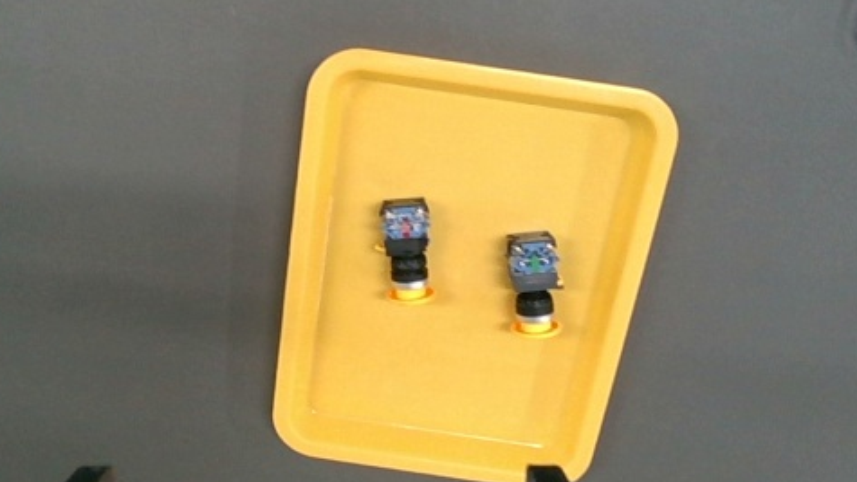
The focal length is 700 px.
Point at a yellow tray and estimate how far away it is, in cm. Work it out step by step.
Location: (430, 387)
Edge pixels: (440, 473), (499, 69)
Size in pixels = sqrt((499 - 440)**2 + (473 - 69)**2) = 408 px
Real size ~ 33.0 cm
Distance = focal length * real size / size in pixels = 700 * 33.0 / 408 = 56.6 cm
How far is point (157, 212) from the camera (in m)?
0.561
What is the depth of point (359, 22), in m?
0.507
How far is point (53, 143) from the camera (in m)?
0.550
